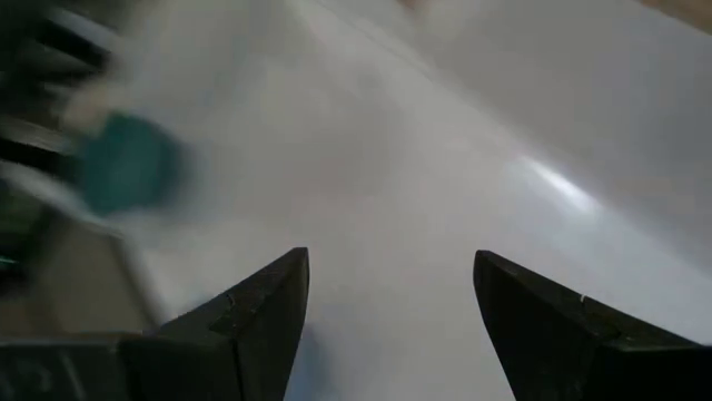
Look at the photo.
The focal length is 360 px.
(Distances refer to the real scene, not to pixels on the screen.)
The distance separating the spot at (324, 142) and the spot at (270, 123) is roughly 98 mm.
The range from the camera to the spot at (270, 123) is 487 mm.
The spot at (669, 285) lies at roughly 255 mm from the camera.
Between the spot at (620, 252) and the spot at (324, 142), the nearer to the camera turns out to be the spot at (620, 252).
Along the camera's viewing axis, the spot at (342, 253) is 388 mm out.
